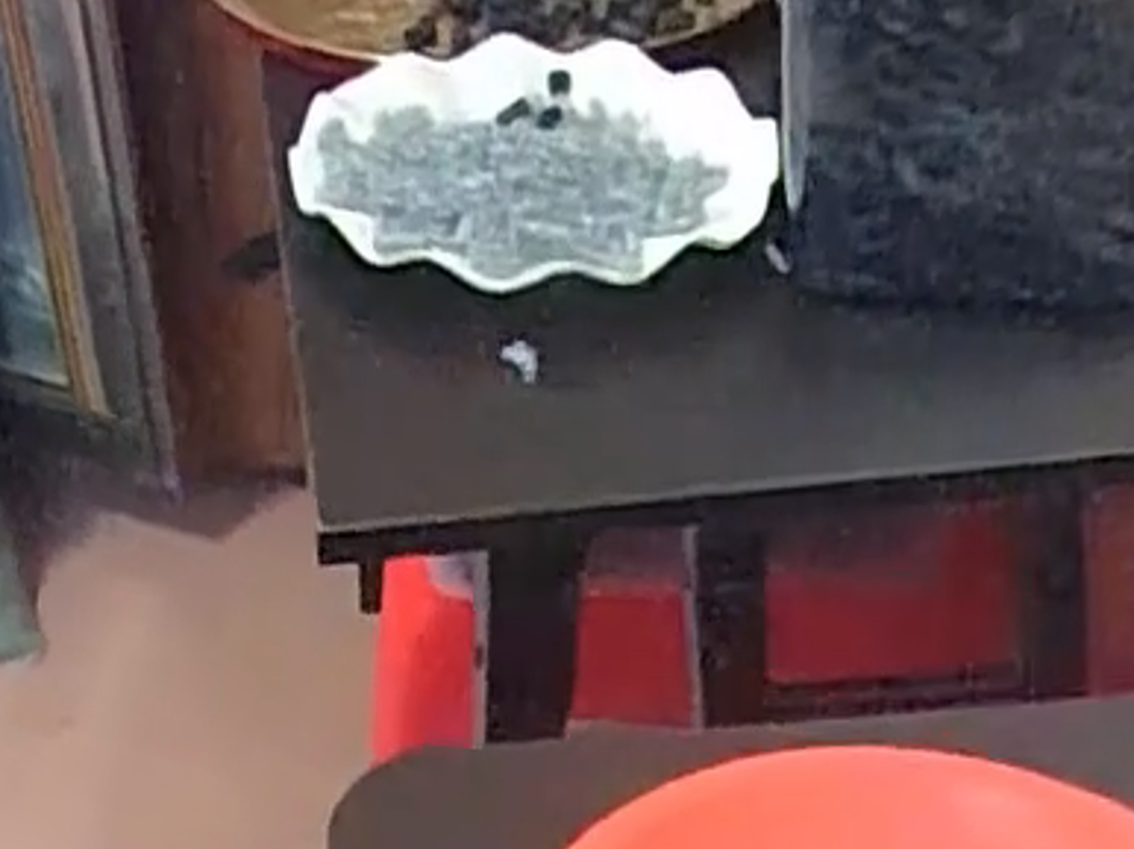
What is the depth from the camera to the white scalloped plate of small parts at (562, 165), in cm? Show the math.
Edge pixels: (287, 165), (779, 165)
True size parallel to the image plane ≈ 19.5 cm
Size in the image = 779 − 287 = 492 px
Focal length ≈ 1720 px
Distance = focal length × true size ÷ size in the image = 1720 × 19.5 ÷ 492 = 68.2 cm
